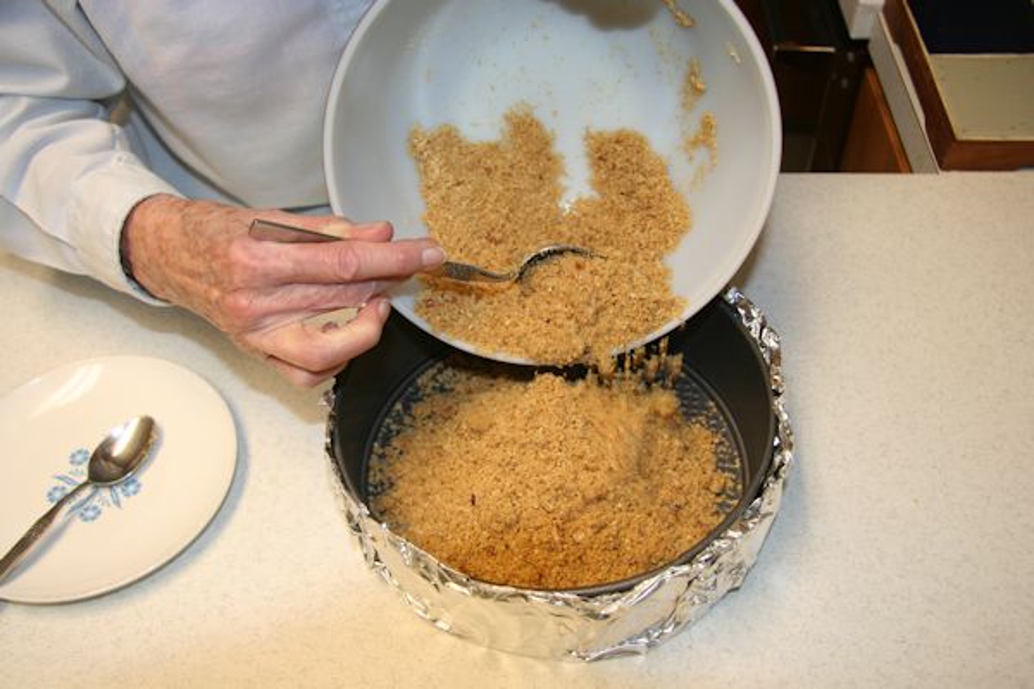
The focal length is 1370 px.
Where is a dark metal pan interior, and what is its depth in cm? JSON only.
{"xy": [698, 391], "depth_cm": 79.1}
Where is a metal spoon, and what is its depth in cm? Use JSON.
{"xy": [442, 271], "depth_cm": 69.6}
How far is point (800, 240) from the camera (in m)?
0.860
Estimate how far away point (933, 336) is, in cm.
80.6
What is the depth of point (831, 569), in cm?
71.8
